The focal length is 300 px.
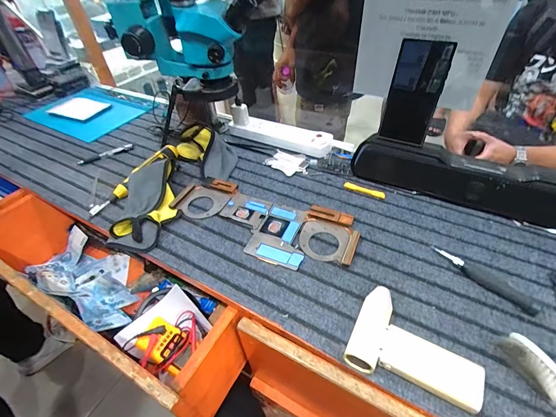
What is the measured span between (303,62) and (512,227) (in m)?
0.736

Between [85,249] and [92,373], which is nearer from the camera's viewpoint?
[85,249]

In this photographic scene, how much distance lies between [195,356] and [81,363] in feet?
3.511

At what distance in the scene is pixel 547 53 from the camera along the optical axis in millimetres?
848

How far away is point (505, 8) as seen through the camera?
16.64 inches

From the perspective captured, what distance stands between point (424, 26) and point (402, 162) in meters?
0.222

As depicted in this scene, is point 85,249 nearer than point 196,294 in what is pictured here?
No

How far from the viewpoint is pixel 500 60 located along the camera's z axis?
0.948 m

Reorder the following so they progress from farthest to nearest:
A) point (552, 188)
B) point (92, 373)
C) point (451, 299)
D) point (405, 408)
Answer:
point (92, 373)
point (552, 188)
point (451, 299)
point (405, 408)

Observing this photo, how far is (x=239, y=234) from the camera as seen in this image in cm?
51.7

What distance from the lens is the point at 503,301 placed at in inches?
15.94

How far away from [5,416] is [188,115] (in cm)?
86.8

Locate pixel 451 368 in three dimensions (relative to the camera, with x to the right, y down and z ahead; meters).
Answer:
(0.192, 0.178, 0.327)

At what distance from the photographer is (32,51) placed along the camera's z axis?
1014mm

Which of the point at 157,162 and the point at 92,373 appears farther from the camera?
the point at 92,373

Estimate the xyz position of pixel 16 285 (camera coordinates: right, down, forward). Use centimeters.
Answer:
(-42.0, 12.3, 47.4)

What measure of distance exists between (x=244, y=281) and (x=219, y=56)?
0.418m

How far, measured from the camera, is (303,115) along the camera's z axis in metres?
1.049

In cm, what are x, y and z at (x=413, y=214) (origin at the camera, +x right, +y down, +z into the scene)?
(24.4, 1.1, 53.1)

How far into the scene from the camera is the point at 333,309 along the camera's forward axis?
1.343ft

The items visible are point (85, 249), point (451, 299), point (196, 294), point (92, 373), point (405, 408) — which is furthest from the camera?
point (92, 373)

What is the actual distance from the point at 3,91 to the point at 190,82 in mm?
875

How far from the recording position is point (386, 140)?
557mm
